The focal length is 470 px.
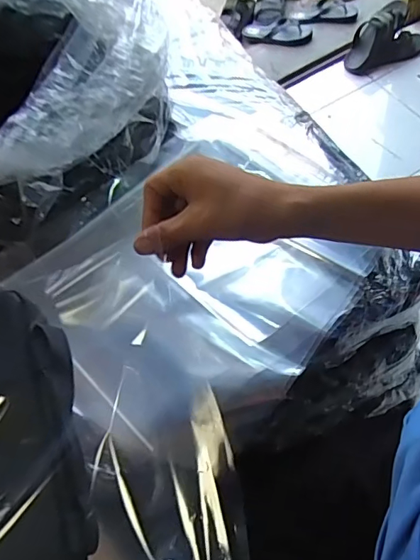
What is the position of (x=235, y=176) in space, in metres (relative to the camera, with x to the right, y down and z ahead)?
(0.026, -0.075, 0.371)

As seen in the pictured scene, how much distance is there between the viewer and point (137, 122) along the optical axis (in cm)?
66.3

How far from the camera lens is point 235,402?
1.678ft

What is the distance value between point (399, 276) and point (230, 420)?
0.259 meters

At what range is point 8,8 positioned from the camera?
2.760ft

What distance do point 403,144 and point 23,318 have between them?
137.6 centimetres

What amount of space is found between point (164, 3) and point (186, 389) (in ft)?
2.494

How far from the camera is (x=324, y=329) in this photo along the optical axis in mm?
514

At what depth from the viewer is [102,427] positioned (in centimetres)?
53.8

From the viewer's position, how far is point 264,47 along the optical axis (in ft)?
6.011

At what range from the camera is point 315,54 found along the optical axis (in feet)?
5.818

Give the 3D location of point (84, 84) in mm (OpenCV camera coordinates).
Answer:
(-126, -215, 612)

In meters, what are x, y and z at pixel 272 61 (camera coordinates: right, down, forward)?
(0.255, -0.766, 1.774)

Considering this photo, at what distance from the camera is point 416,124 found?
4.850 feet

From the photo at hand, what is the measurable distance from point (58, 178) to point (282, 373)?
0.355m

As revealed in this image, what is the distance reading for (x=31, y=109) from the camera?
59.2 cm
